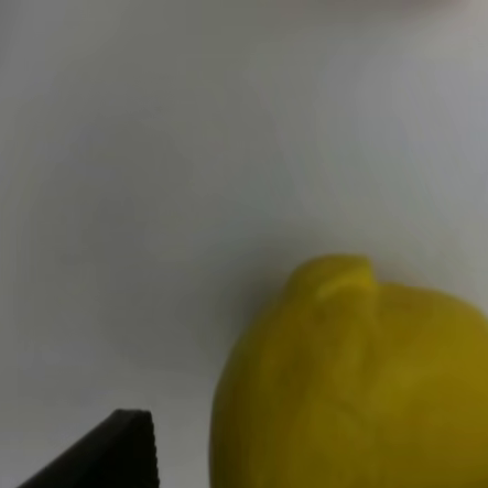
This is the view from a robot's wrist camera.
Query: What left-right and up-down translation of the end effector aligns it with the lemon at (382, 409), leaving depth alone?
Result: 0 centimetres to the right, 2 centimetres up.
